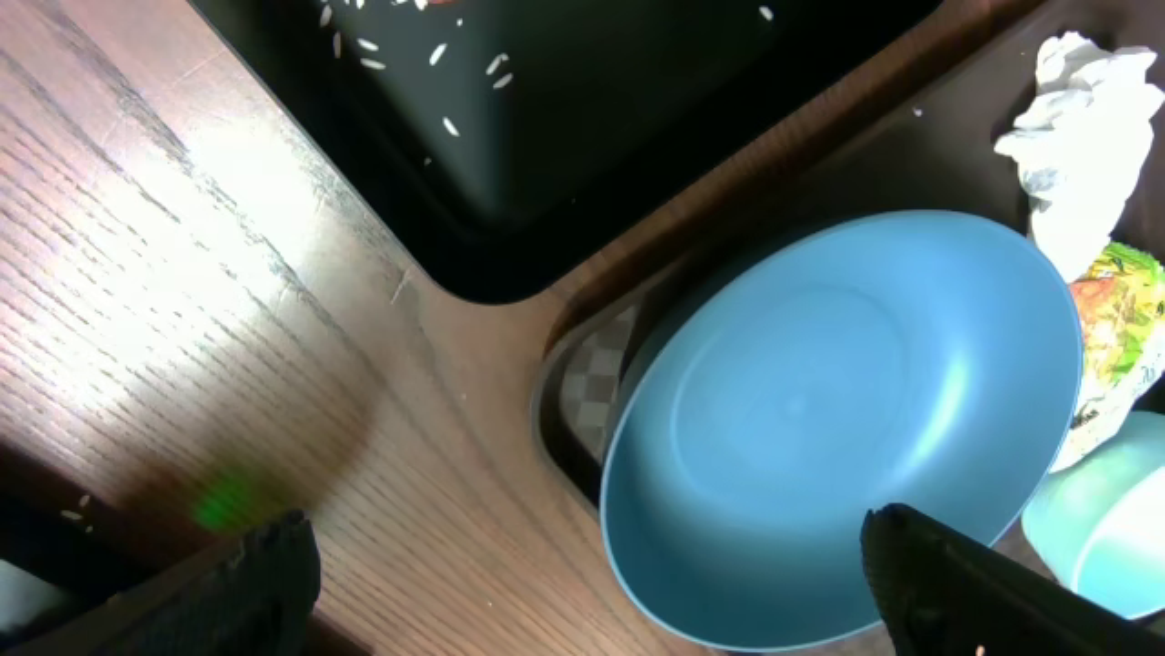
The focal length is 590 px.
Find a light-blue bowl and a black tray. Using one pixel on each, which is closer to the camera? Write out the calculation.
Light-blue bowl: at (860, 385), depth ≈ 27.1 cm
Black tray: at (503, 208), depth ≈ 20.7 cm
Comparison: 20.7 < 27.1
Closer to the camera: black tray
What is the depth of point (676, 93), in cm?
20.3
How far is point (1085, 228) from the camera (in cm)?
23.8
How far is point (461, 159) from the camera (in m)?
0.197
